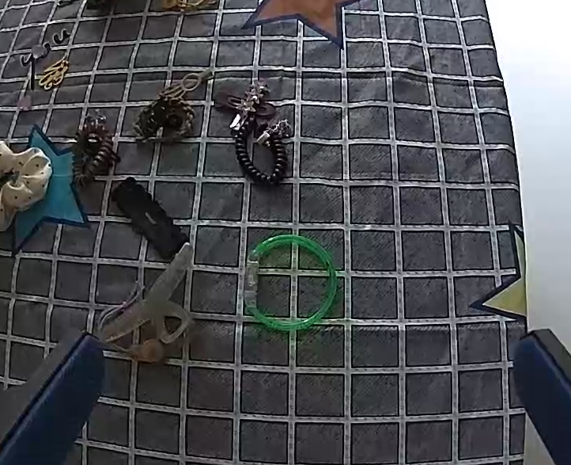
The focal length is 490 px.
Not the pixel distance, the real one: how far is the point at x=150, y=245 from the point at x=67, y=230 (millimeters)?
roughly 85 mm

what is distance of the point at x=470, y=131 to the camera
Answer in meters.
Around 0.430 m.

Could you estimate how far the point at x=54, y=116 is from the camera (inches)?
Roughly 17.9 in from the viewpoint.

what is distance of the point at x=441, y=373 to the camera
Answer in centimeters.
36.7 cm, roughly.

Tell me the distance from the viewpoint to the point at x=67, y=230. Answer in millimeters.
Maybe 415 mm.

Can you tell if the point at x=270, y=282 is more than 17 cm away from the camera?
Yes.

